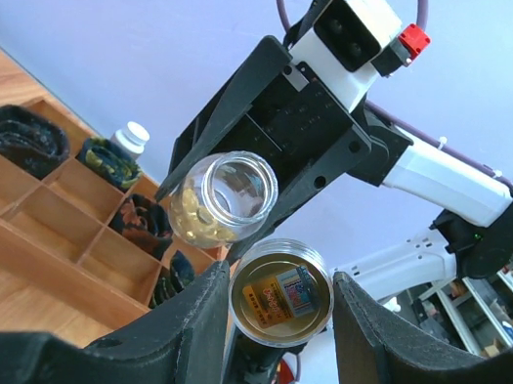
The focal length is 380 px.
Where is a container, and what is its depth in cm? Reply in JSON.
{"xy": [272, 260], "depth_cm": 13.7}
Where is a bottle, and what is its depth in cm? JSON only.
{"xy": [131, 138], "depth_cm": 59.9}
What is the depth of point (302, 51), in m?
0.255
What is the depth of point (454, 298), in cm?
506.4
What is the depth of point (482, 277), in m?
0.509
